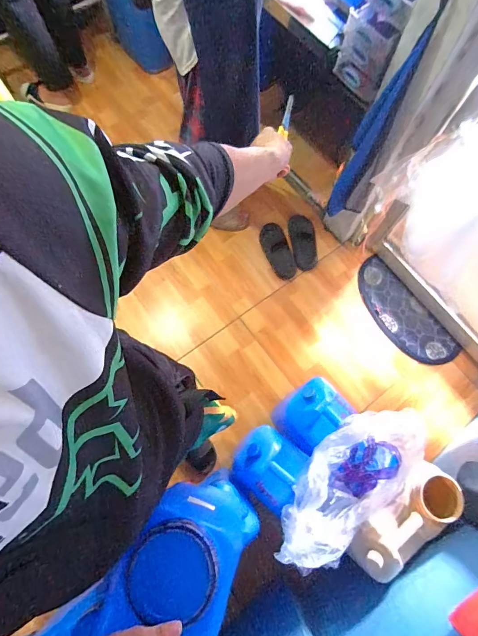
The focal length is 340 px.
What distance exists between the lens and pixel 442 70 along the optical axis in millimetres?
803

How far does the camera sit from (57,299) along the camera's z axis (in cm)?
15.3

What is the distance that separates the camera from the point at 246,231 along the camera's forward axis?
1499 millimetres

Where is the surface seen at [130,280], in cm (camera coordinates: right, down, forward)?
(-7.6, -2.6, 24.0)

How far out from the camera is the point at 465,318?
1198 millimetres

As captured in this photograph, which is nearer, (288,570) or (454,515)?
(454,515)

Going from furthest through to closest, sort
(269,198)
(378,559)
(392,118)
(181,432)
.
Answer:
(269,198) → (392,118) → (378,559) → (181,432)

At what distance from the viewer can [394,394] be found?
129.7 cm

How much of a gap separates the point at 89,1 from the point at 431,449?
2.499 metres

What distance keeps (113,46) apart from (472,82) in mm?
1747

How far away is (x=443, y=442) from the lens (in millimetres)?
1276

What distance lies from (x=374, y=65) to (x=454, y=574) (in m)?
1.267

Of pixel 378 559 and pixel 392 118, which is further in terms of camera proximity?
pixel 392 118

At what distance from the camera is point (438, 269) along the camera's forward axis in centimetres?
117.8

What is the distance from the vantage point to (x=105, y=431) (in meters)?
0.244

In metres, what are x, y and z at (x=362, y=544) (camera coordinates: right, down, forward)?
(0.310, 0.569, 0.848)

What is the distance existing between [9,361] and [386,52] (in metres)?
1.104

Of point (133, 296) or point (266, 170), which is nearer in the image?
point (266, 170)

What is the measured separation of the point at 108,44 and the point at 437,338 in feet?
7.022

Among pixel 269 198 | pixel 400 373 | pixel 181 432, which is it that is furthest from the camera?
pixel 269 198

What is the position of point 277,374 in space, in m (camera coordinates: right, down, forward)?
(0.151, 0.222, 1.331)

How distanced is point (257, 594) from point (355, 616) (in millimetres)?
331

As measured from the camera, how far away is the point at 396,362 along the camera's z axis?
1.374 metres
